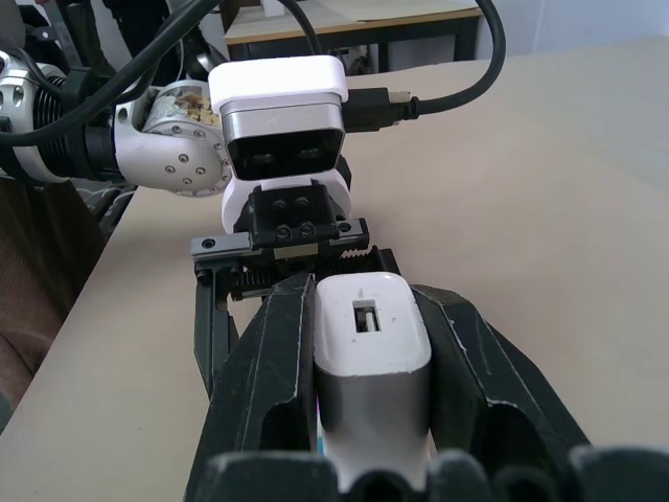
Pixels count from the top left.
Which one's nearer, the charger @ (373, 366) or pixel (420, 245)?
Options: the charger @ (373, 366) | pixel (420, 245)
the charger @ (373, 366)
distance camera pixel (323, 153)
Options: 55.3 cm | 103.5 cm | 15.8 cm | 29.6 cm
15.8 cm
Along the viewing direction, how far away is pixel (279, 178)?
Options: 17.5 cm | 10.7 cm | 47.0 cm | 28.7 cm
17.5 cm
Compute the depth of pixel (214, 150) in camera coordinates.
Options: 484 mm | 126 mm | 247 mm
247 mm
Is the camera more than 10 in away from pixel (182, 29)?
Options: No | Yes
No
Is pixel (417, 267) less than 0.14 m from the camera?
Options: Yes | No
No
